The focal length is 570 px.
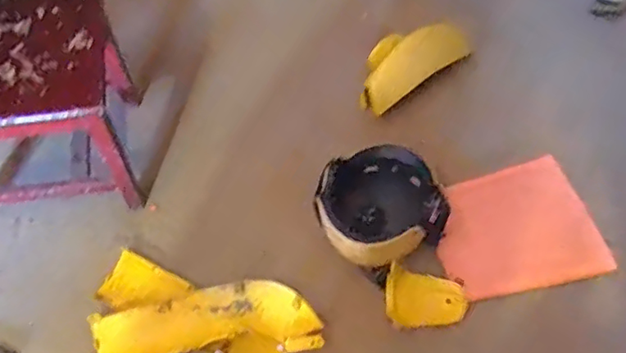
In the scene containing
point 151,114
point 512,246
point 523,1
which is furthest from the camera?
point 523,1

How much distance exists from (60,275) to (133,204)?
181 mm

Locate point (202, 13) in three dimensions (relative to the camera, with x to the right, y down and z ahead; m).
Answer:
(-0.285, -0.420, 1.481)

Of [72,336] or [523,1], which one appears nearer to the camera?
[72,336]

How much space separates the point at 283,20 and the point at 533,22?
0.66 m

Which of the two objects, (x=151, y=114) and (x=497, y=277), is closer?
(x=497, y=277)

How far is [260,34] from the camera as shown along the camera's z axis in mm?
1450

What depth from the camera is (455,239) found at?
1116 millimetres

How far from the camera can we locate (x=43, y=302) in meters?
1.04

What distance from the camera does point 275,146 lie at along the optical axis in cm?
117.5

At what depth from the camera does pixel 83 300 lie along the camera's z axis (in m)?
1.04

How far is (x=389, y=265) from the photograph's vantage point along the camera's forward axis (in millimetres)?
1011

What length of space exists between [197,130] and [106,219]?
0.994 feet

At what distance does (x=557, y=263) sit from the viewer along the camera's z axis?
3.525ft

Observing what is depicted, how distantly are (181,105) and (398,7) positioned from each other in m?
0.61

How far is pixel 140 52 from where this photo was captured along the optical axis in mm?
1403

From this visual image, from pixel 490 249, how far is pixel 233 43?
2.621 ft

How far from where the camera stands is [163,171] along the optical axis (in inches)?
46.11

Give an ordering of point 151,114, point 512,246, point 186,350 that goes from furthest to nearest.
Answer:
point 151,114 → point 512,246 → point 186,350

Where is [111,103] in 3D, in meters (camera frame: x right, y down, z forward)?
(-0.428, -0.156, 1.218)

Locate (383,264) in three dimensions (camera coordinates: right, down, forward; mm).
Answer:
(124, 156, 1012)

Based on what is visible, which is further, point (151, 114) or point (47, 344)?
point (151, 114)

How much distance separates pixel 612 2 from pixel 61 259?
140.2cm
